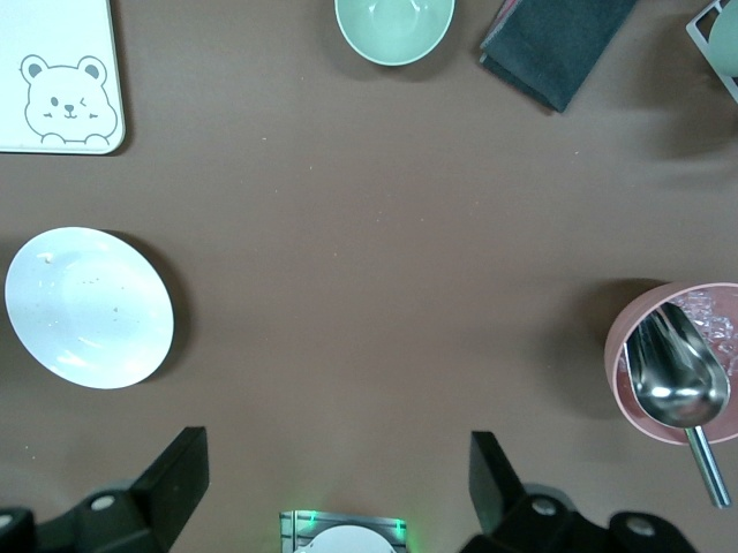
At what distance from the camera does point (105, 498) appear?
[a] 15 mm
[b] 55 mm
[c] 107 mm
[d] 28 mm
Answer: c
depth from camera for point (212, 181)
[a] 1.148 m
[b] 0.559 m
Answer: b
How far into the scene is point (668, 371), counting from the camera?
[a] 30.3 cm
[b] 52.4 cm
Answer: b
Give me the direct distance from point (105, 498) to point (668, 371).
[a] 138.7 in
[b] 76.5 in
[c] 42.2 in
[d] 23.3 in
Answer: d
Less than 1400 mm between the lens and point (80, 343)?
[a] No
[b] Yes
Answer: b
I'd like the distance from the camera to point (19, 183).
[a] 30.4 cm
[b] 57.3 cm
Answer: b
